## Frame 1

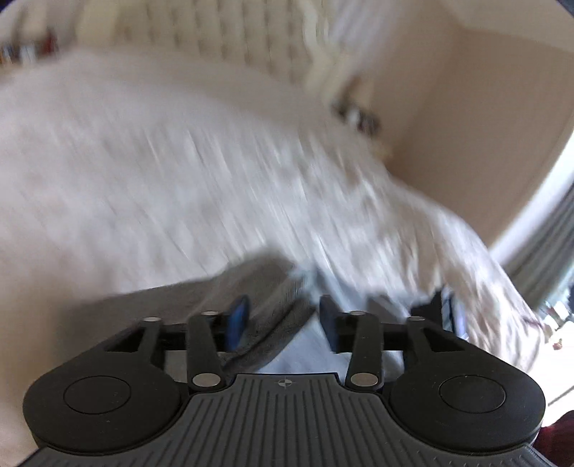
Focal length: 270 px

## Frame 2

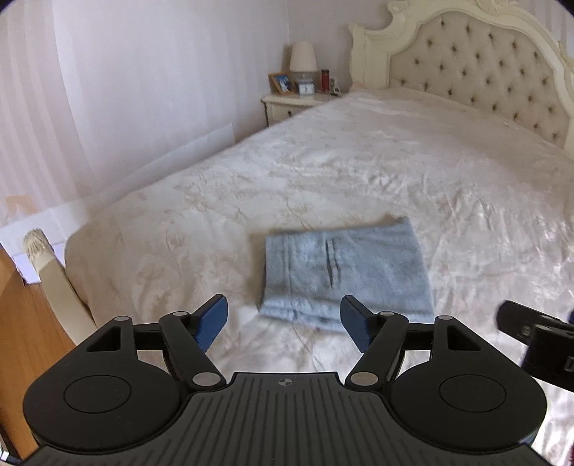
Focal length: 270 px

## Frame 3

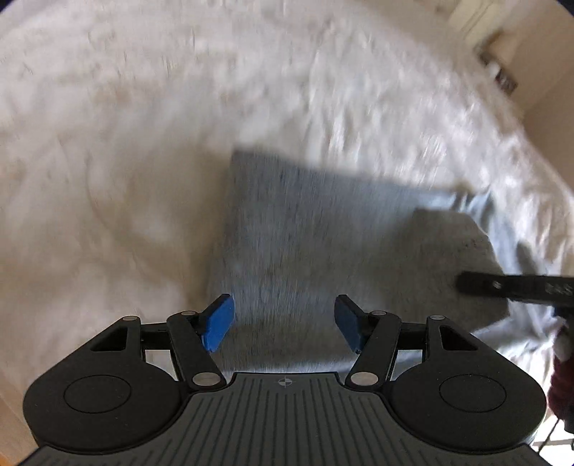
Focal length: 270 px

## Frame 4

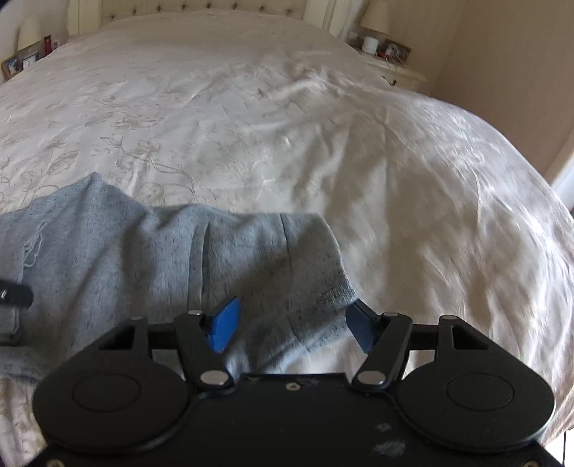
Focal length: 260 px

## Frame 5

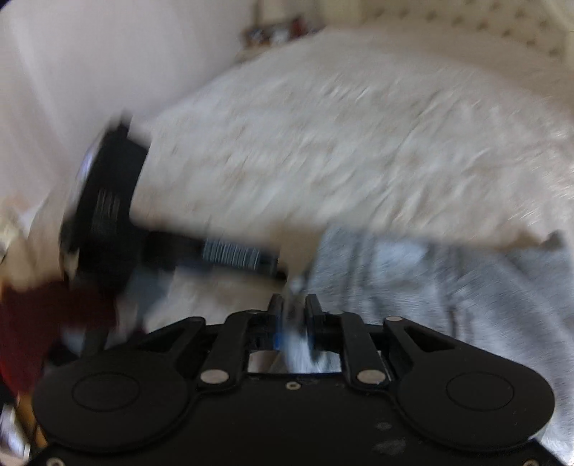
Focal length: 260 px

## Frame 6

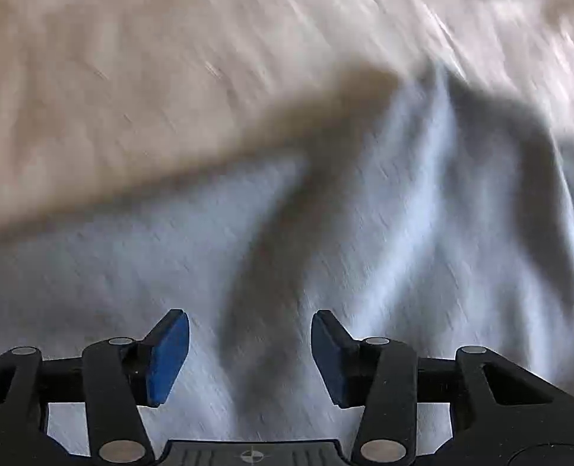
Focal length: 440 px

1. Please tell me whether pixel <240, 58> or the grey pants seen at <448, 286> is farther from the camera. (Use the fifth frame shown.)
pixel <240, 58>
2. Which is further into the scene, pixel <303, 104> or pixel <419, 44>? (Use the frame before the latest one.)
pixel <419, 44>
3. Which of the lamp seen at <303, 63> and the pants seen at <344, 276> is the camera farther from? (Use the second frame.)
the lamp
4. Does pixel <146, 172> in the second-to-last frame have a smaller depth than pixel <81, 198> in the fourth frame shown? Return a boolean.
false
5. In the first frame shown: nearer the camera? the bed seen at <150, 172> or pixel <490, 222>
the bed seen at <150, 172>
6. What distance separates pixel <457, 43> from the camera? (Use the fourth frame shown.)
106.2 cm
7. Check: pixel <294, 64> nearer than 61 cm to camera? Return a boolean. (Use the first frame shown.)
false
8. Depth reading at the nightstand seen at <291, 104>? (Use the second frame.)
143.6 cm
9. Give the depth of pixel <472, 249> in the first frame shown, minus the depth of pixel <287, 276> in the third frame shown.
49.1 cm
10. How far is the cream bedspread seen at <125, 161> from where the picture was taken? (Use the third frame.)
17.5 cm
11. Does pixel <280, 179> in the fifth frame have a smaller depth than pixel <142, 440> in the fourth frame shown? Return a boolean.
false
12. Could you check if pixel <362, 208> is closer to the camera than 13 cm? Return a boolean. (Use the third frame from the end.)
false
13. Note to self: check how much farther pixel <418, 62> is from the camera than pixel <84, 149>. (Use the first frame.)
113.6 cm
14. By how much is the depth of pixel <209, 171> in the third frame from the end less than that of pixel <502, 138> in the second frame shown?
58.8 cm
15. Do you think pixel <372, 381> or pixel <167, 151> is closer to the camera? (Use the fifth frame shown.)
pixel <372, 381>
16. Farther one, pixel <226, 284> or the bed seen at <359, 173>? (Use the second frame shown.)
the bed seen at <359, 173>
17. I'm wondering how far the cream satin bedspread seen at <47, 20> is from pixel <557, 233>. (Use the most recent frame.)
37.7 cm
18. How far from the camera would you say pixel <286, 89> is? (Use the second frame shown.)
154.4 cm
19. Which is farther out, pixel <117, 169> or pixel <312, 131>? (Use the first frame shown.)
pixel <312, 131>
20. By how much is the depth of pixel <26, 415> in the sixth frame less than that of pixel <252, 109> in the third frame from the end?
37.6 cm
